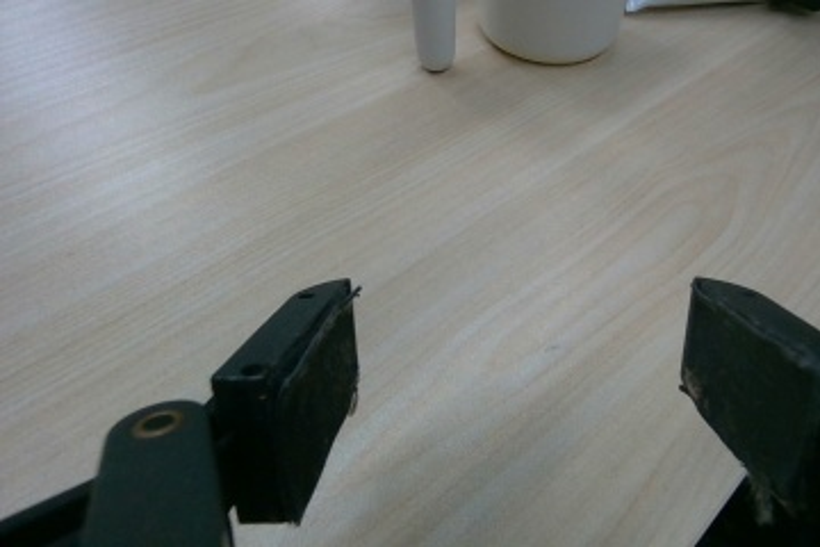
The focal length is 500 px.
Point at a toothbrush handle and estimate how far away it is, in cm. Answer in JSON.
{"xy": [436, 35], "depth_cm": 20.8}
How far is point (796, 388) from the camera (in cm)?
6.6
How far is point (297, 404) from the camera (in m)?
0.071
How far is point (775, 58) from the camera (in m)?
0.251
